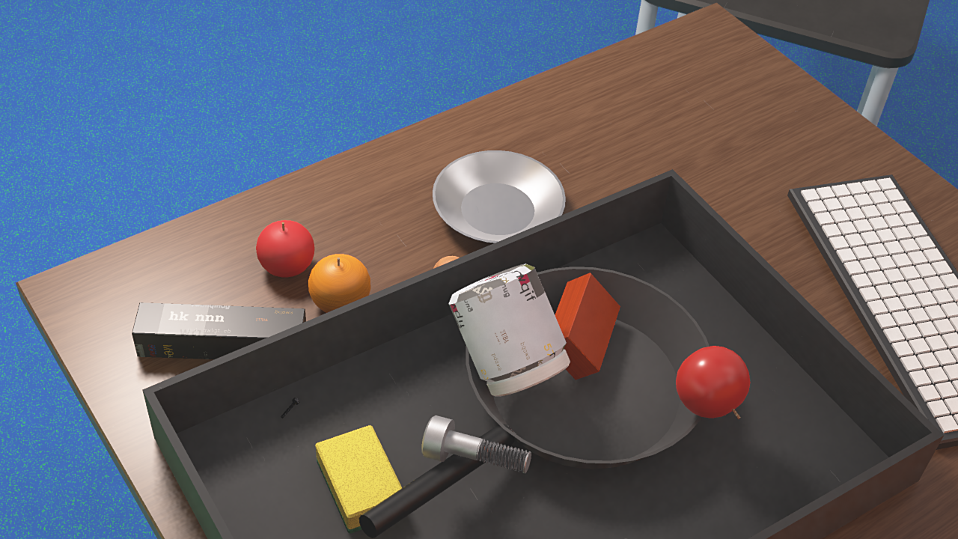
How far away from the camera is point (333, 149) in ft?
7.71

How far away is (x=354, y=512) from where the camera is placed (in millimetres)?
1096

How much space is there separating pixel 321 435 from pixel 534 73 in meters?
1.48

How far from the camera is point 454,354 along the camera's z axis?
4.124 ft

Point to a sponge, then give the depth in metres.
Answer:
(356, 473), 1.123 metres

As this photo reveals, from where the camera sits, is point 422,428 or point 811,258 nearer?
point 422,428

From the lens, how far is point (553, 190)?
4.597ft

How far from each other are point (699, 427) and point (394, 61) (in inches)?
58.91

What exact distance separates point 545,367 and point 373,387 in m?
0.18

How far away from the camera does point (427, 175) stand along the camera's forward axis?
1436 mm

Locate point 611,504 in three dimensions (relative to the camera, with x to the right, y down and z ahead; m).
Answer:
(0.122, 0.215, 1.147)

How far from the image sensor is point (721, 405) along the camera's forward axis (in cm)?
112.3

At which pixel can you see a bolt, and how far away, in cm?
[469, 446], 108.8 cm

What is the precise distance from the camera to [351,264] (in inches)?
49.60

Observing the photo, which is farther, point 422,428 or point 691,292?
point 691,292

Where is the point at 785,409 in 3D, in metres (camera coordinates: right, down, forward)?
(0.301, 0.137, 1.231)

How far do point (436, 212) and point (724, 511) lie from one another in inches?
18.34

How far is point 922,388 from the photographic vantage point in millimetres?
1239
